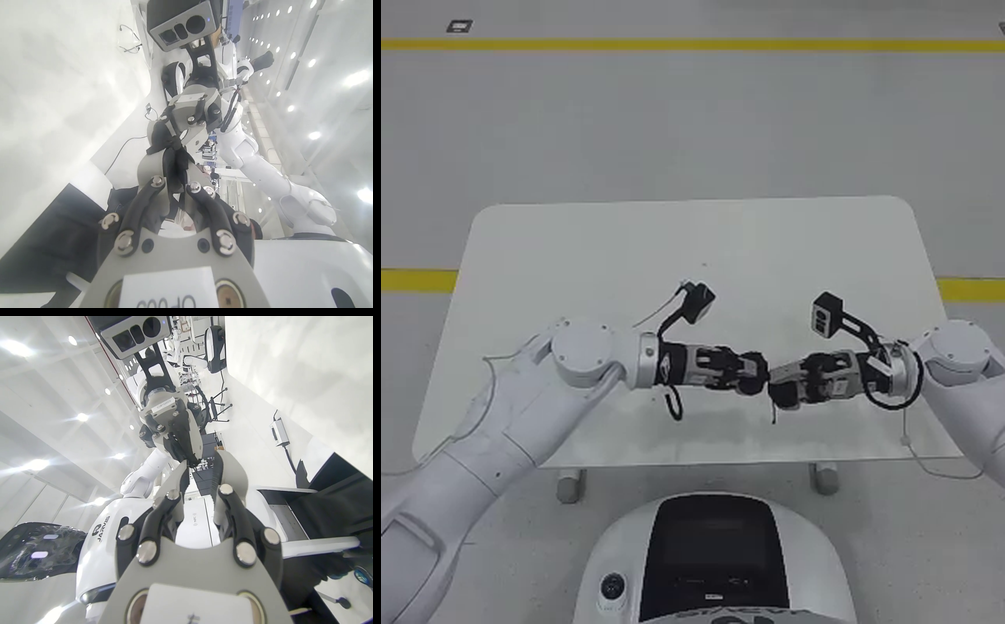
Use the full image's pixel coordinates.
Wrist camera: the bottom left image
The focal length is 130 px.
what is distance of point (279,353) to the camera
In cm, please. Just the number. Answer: 24.2
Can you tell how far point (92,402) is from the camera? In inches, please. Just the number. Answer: 179.0
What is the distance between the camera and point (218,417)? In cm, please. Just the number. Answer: 399.2
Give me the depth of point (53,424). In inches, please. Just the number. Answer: 138.7
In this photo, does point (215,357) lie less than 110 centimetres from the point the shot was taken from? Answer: No
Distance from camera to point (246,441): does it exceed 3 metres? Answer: No
